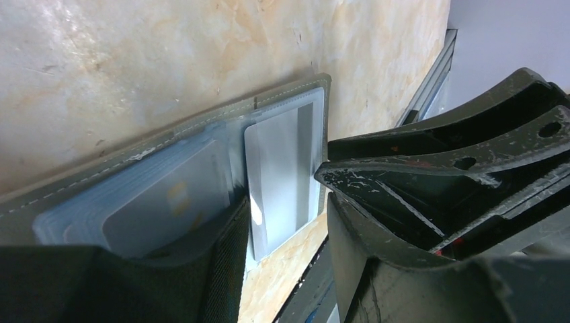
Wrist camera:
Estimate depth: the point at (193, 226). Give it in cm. Around 11.8 cm.
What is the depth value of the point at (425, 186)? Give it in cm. Around 15.7 cm.
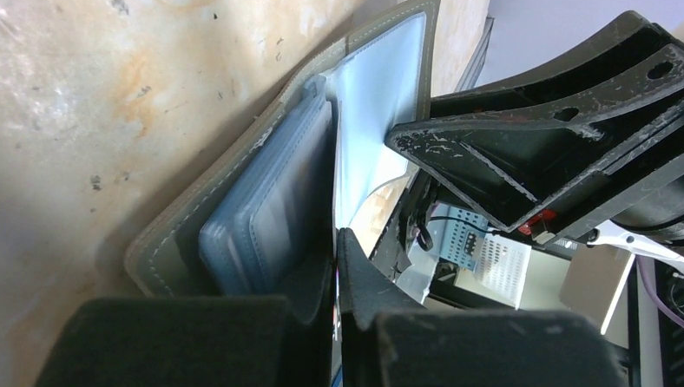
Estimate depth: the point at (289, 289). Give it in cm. Around 8.8 cm.
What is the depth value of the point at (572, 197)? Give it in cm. Around 18.0 cm.
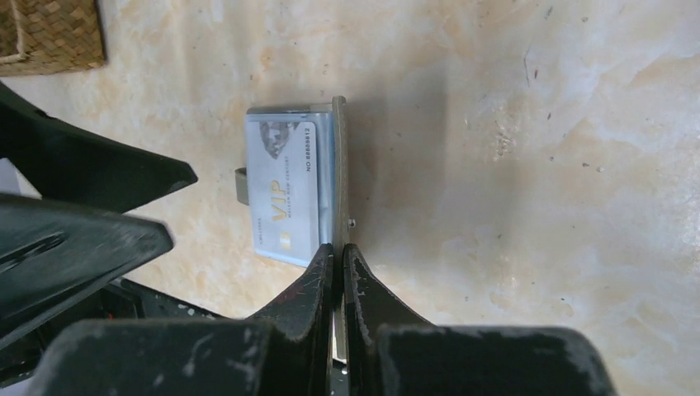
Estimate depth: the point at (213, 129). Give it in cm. Around 27.3 cm.
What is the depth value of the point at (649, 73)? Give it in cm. Around 13.0 cm.
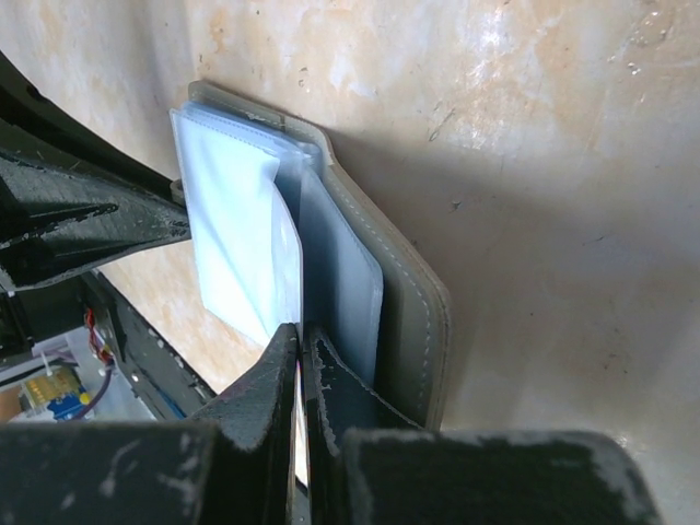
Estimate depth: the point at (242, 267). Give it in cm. Around 18.1 cm.
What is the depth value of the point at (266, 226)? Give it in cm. Around 15.9 cm.
